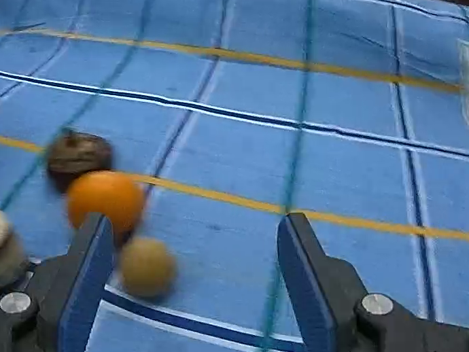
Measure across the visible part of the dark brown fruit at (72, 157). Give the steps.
Physical span ≈ 4.0 cm
Edges: (46, 171), (106, 140)
Apparent span = √((106 - 46)² + (171 - 140)²) = 68 px
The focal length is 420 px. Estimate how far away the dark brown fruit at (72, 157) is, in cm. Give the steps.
Depth = focal length × physical span / apparent span = 420 × 4.0 / 68 = 24.7 cm
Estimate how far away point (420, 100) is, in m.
0.295
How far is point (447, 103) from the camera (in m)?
0.291
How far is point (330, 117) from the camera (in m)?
0.285
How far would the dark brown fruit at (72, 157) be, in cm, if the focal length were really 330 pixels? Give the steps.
Depth = focal length × physical span / apparent span = 330 × 4.0 / 68 = 19.4 cm
